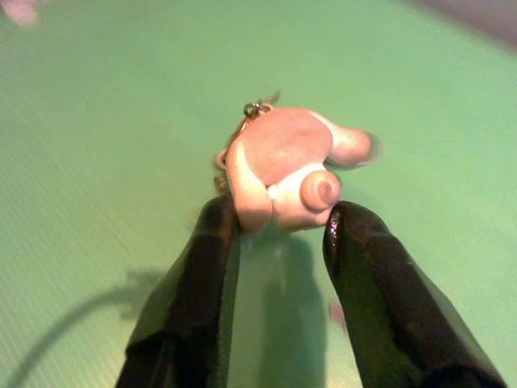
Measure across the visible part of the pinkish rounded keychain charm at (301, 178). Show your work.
Actual size ≈ 3.8 cm
Opposite edges: (237, 132), (336, 203)
Size in pixels = √((336 − 237)² + (203 − 132)²) = 122 px
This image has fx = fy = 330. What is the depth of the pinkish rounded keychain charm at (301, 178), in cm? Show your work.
Depth = focal length × actual size ÷ size in pixels = 330 × 3.8 ÷ 122 = 10.3 cm
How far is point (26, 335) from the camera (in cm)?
15.4
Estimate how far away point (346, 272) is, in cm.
8.5
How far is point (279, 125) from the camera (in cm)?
10.1
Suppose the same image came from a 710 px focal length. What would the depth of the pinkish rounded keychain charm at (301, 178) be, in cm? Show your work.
Depth = focal length × actual size ÷ size in pixels = 710 × 3.8 ÷ 122 = 22.1 cm
